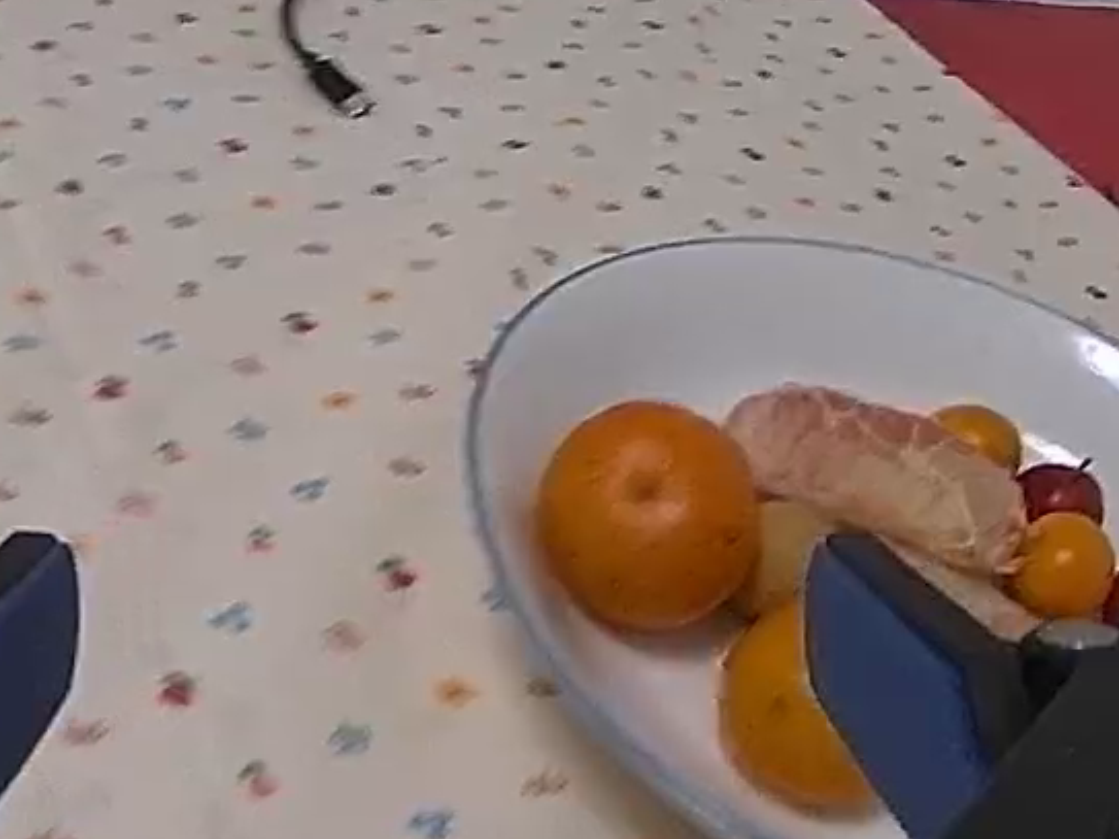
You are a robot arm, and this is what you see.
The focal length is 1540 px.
Input: Between the white plate and the whole orange at 641,516, what's closest to the camera?
Output: The whole orange
Input: Find the true width of the whole orange at 641,516. A rough figure will do.
Output: 0.04 metres
Input: Please give distance of the whole orange at 641,516 from the white plate at 674,320. A rough figure will do.
Output: 0.08 metres
